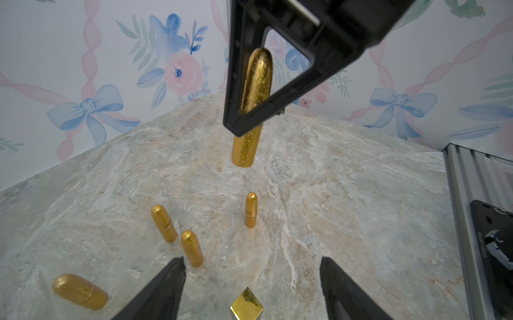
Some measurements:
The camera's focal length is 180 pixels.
Reaching the small gold cube seen at <246, 308> means the fingers travel 0.2 inches left, 3.8 inches down and 1.1 inches forward.
The in-plane displacement between the gripper axis and the glittery gold lipstick seen at <259, 76> amounts to 0.1 inches right and 3.3 inches up.
Ignoring sideways offset, the glittery gold lipstick seen at <259, 76> is ahead of the fingertips along the approach axis by 1.8 inches.
